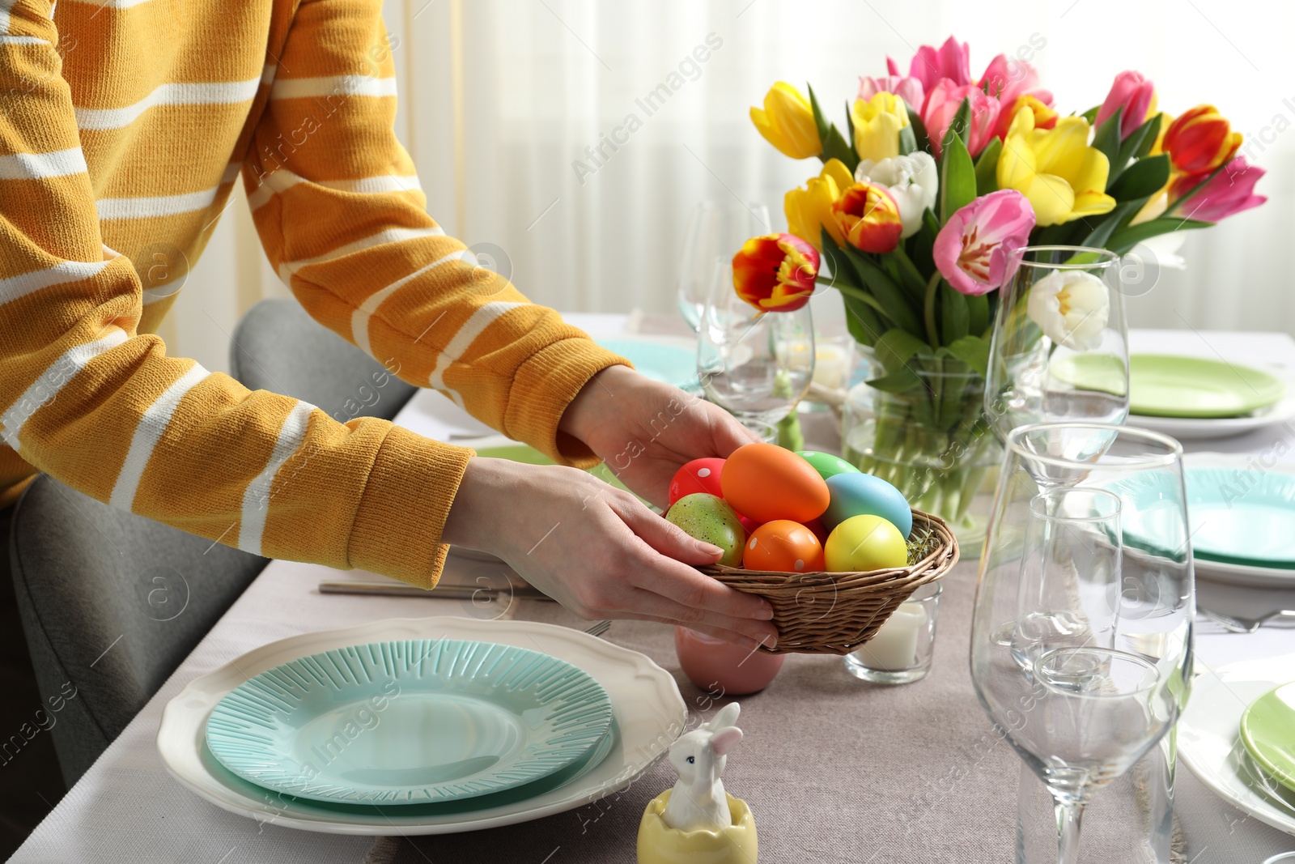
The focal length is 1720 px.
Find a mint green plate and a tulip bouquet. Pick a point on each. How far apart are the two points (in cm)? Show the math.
Mint green plate: pixel (408, 721), depth ≈ 93.2 cm
Tulip bouquet: pixel (966, 228), depth ≈ 105.7 cm
Offset in the image plane ≈ 43.1 cm
Depth offset = 105.7 − 93.2 = 12.5 cm
Total distance = √(offset in the image plane² + depth offset²) = √(43.1² + 12.5²) = 44.9 cm
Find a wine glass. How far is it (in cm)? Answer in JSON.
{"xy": [1059, 341], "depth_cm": 104.6}
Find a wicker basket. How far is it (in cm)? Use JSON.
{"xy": [839, 596], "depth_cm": 88.8}
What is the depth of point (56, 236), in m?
0.919
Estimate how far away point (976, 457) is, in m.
1.152
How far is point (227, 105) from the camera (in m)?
1.165
